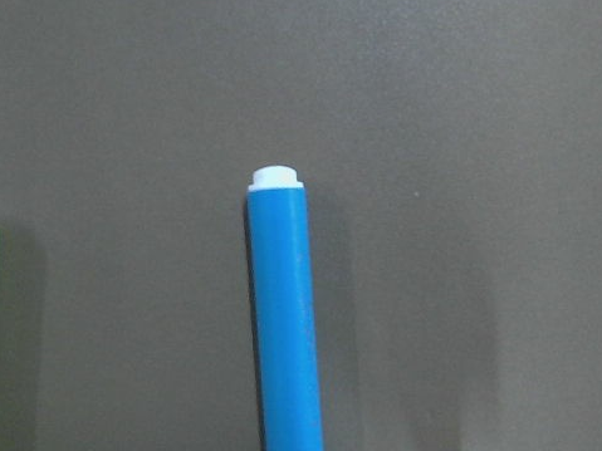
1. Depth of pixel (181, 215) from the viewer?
Around 0.165 m.
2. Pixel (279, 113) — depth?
Around 0.167 m.
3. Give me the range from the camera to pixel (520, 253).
Around 0.170 m.
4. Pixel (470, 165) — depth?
Around 0.169 m.
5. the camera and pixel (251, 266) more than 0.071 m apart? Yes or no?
Yes.
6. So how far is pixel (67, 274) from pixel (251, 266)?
Around 0.053 m.
